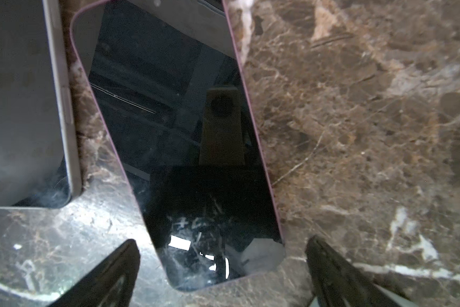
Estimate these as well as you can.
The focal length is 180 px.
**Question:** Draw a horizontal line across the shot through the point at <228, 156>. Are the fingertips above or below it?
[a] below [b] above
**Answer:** a

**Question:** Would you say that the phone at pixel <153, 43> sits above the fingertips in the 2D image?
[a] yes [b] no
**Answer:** a

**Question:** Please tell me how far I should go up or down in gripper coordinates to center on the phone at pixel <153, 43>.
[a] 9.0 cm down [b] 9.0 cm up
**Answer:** b

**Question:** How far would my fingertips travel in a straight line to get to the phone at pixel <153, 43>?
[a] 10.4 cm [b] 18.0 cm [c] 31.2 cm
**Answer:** a

